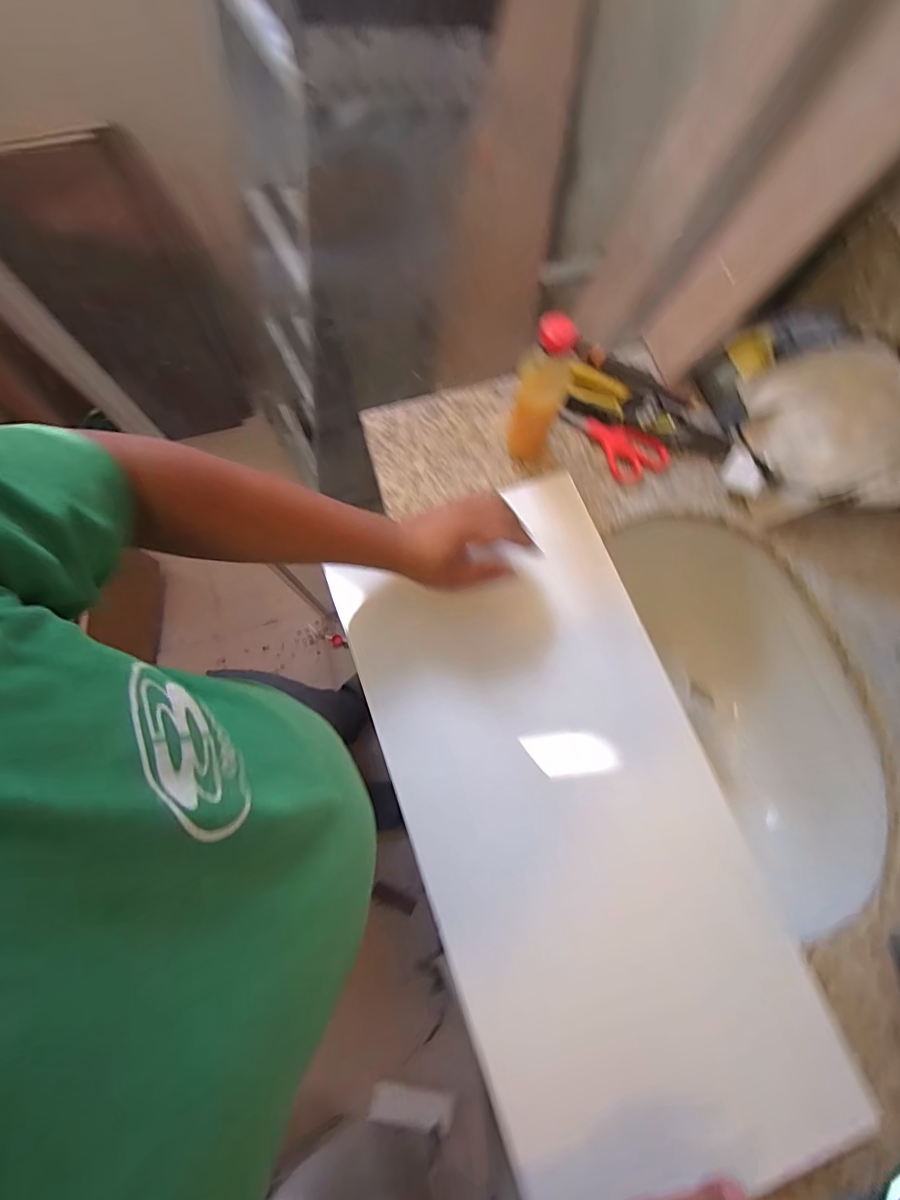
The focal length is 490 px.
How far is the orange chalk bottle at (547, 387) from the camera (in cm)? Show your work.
Opposite edges: (560, 312), (523, 465)
Actual span ≈ 16.7 cm
Span in pixels = √((560 - 523)² + (465 - 312)²) = 157 px
Distance = focal length × actual span / span in pixels = 490 × 16.7 / 157 = 52.1 cm
